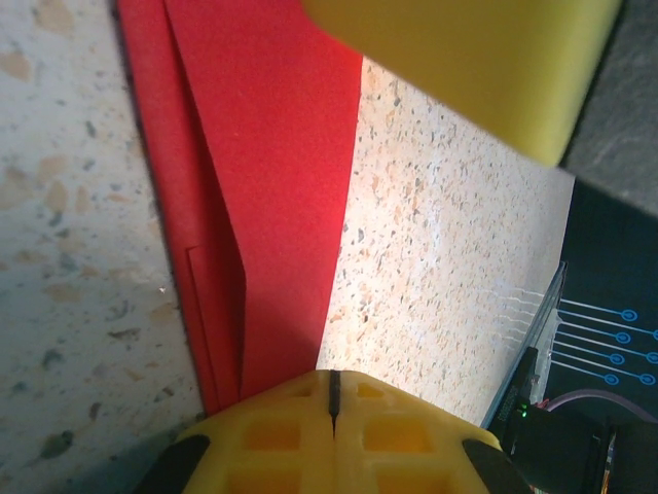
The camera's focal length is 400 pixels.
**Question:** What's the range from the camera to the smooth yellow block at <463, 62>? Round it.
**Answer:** About 0.04 meters from the camera.

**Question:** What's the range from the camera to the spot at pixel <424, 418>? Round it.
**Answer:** About 0.07 meters from the camera.

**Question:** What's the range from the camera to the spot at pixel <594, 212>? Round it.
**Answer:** About 0.54 meters from the camera.

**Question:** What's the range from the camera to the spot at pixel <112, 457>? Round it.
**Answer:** About 0.06 meters from the camera.

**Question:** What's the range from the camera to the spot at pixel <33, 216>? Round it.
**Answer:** About 0.04 meters from the camera.

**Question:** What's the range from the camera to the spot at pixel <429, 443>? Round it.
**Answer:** About 0.06 meters from the camera.

